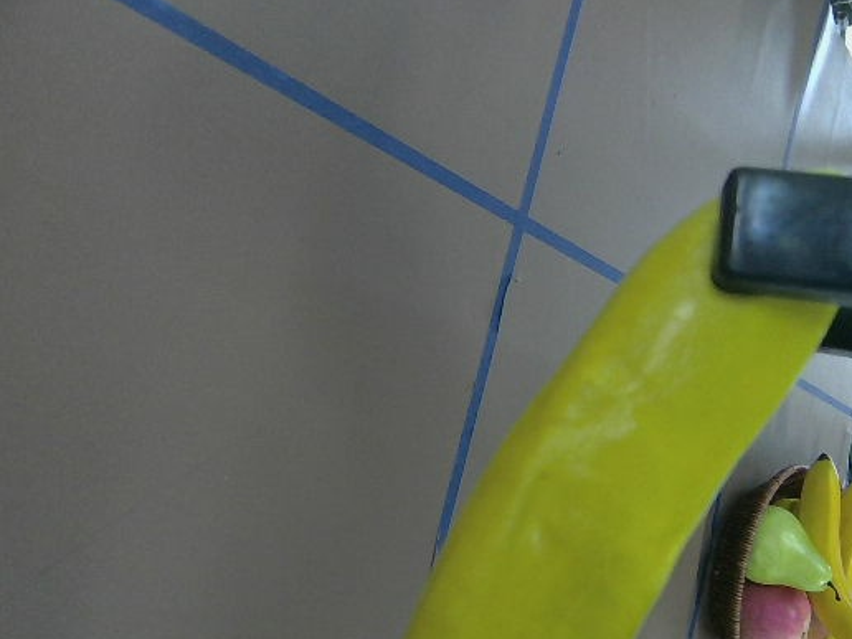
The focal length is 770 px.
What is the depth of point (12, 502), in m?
0.30
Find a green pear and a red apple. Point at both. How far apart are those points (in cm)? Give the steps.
Green pear: at (785, 557), depth ≈ 70.5 cm
Red apple: at (775, 615), depth ≈ 71.7 cm
Gap in the image plane ≈ 5.9 cm
Depth gap = 71.7 - 70.5 = 1.2 cm
Total distance = √(gap in the image plane² + depth gap²) = √(5.9² + 1.2²) = 6.0 cm
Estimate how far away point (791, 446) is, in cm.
88.5
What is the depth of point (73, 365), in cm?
31.2
